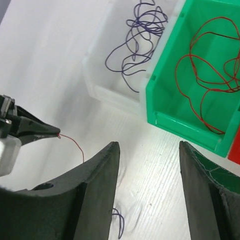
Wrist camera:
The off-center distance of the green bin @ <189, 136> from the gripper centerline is 5.4 cm to the right.
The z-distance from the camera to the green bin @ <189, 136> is 28.8 cm.
